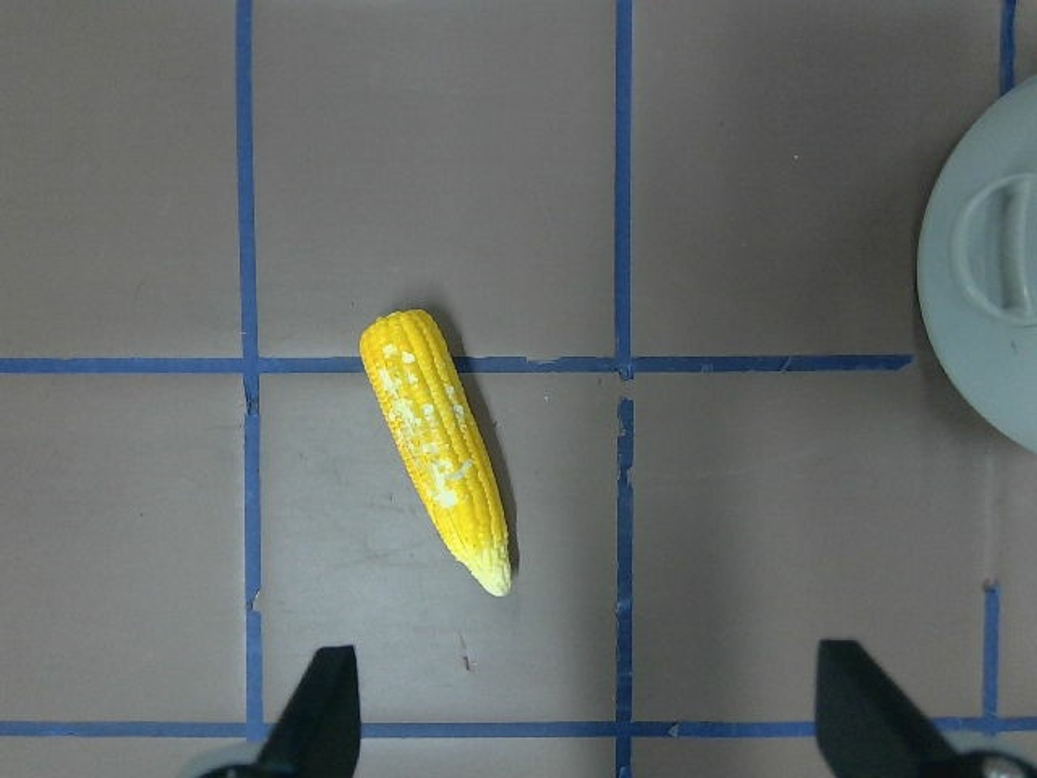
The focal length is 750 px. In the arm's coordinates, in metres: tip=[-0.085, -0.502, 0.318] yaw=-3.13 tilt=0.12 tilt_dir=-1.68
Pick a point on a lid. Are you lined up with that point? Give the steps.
Lid: at (977, 247)
Where the gripper would land: (540, 483)
Gap right in the picture ≈ 0.227 m
Gap up in the picture ≈ 0.129 m
Picture right, in the arm's axes = (cos(yaw), sin(yaw)) = (cos(-3.13), sin(-3.13)) = (-1.000, -0.012)
Picture up, in the arm's axes = (-sin(yaw), cos(yaw)) = (0.012, -1.000)
Move = gap right · picture right + gap up · picture up = 0.227 · (-1.000, -0.012) + 0.129 · (0.012, -1.000) = (-0.225, -0.132) m
New position = tip + move = (-0.085, -0.502) + (-0.225, -0.132) = (-0.310, -0.634) m
Distance to move = √((-0.225)² + (-0.132)²) = 0.261 m
Lined up (within 0.02 m)? 0.261 ≥ 0.02, so no
